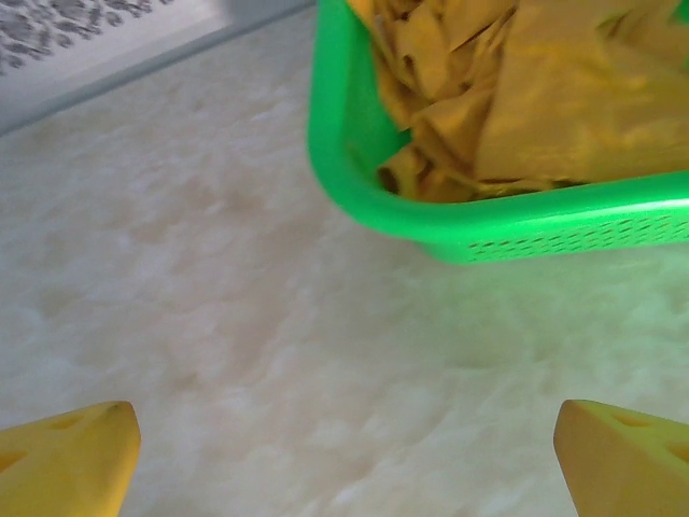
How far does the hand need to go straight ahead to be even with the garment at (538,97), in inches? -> 7.2
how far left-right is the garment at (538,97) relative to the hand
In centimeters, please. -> right 10.9
